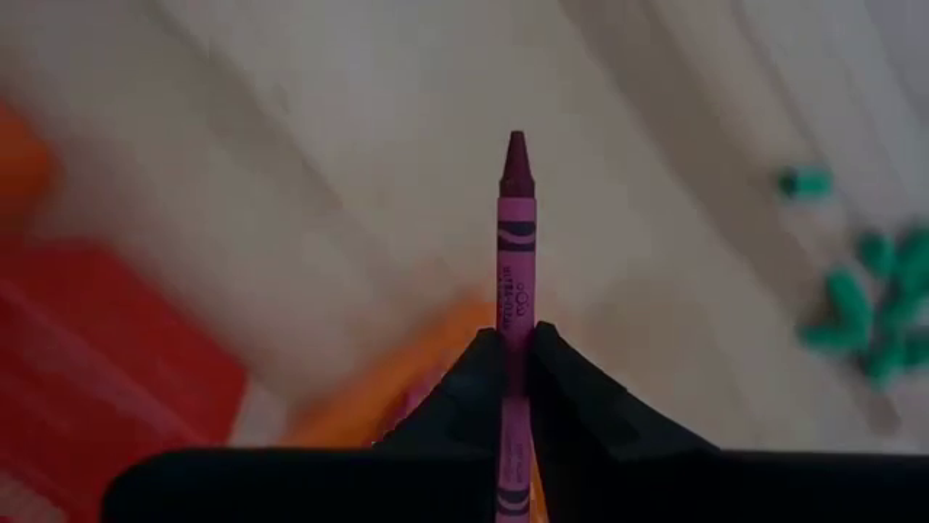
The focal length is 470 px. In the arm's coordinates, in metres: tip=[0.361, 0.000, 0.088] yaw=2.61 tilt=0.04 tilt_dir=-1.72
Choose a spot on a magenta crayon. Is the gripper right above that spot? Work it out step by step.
Magenta crayon: pixel (516, 254)
Where the gripper would land: (499, 237)
Offset right in the picture: about -0.002 m
Offset up in the picture: about 0.025 m, after correcting for the viewing angle (in raw pixels, the point is below the landing spot)
Picture right, in the arm's axes = (cos(yaw), sin(yaw)) = (cos(2.61), sin(2.61)) = (-0.862, 0.507)
Picture up, in the arm's axes = (-sin(yaw), cos(yaw)) = (-0.507, -0.862)
Move = offset right * picture right + offset up * picture up = -0.002 * (-0.862, 0.507) + 0.025 * (-0.507, -0.862) = (-0.011, -0.023) m
Goal = tip + move = (0.361, 0.000) + (-0.011, -0.023) = (0.350, -0.023) m
Length of the move = sqrt((-0.011)^2 + (-0.023)^2) = 0.025 m
Lined up (within 0.02 m)? 0.025 >= 0.02, so no
